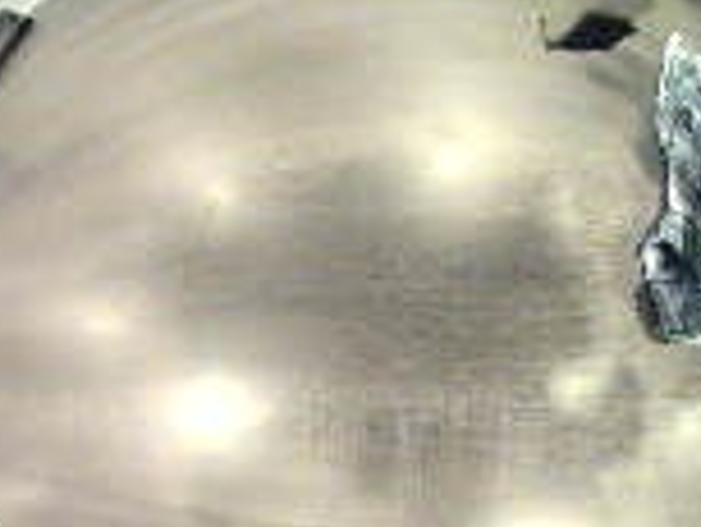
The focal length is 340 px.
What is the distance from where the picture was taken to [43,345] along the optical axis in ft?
0.736

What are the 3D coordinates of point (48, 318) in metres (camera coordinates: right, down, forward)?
(-0.257, 0.022, 0.232)

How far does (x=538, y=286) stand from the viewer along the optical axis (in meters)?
0.180

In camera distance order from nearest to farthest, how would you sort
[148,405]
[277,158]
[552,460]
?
[552,460] < [148,405] < [277,158]

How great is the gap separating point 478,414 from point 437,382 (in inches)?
1.08

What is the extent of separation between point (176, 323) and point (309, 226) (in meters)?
0.103

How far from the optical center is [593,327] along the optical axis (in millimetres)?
169

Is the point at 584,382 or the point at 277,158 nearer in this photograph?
the point at 584,382

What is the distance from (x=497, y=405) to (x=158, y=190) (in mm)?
265

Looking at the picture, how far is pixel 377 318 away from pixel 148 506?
19.9 centimetres

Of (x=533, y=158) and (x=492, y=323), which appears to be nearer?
(x=492, y=323)

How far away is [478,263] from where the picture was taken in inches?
7.43

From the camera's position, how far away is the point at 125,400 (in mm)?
193

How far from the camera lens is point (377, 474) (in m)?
0.156

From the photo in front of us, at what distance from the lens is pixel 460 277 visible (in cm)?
18.7

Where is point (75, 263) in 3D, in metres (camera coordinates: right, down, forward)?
(-0.223, -0.020, 0.242)

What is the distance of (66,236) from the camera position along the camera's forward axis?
0.255 m

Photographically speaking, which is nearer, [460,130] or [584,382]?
[584,382]

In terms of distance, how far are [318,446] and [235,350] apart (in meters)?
0.076

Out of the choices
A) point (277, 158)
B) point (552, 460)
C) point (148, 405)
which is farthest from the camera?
point (277, 158)

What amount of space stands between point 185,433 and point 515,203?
24.0 centimetres

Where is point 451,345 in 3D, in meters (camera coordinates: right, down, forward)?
(0.053, 0.040, 0.175)

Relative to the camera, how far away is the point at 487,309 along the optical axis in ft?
0.589
